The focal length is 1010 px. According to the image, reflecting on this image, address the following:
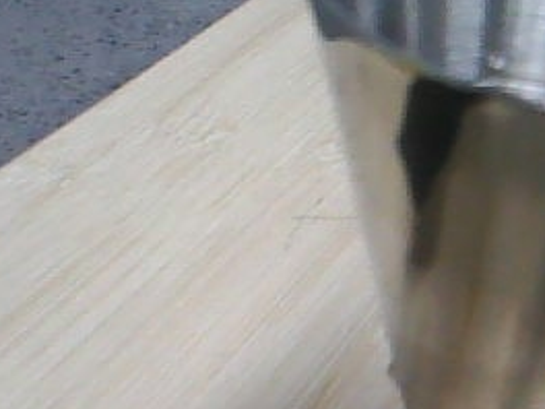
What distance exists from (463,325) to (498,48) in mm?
30

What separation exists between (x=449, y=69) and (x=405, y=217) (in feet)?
0.07

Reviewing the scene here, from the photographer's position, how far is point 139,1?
353 millimetres

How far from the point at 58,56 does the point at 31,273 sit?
0.386ft

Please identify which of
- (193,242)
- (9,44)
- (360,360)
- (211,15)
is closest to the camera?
(360,360)

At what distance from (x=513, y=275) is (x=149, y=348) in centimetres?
13.6

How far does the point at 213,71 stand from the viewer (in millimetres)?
289

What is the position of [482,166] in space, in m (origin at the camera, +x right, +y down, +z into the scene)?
(0.015, -0.003, 0.072)

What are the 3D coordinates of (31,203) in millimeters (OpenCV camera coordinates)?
(-54, 0, 240)

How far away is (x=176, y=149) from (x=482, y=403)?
17.0cm

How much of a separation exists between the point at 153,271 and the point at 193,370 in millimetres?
31

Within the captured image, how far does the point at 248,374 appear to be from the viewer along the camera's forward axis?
20.1 cm

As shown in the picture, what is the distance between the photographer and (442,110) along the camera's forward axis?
71 millimetres

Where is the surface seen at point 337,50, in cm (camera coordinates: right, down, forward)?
(0.5, -1.2, 8.0)

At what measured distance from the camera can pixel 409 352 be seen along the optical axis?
100 millimetres

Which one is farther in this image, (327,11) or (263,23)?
(263,23)

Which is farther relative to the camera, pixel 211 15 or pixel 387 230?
pixel 211 15

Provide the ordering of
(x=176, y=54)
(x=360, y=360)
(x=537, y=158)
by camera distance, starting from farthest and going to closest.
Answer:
1. (x=176, y=54)
2. (x=360, y=360)
3. (x=537, y=158)

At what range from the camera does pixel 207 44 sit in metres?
0.30

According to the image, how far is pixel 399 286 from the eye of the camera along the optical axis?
0.09 metres

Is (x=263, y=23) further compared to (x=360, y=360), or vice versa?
(x=263, y=23)

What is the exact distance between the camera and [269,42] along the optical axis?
0.30 meters

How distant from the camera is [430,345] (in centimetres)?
9.5
